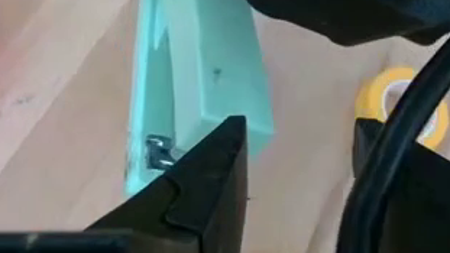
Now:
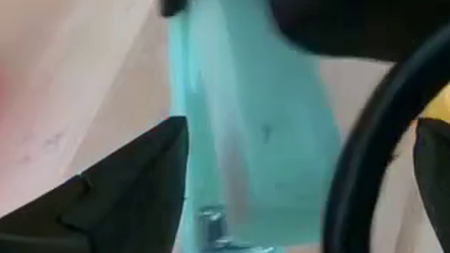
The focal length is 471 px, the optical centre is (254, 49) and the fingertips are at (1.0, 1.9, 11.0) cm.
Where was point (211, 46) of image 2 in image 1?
[179, 8]
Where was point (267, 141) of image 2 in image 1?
[216, 80]
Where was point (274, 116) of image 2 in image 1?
[224, 64]
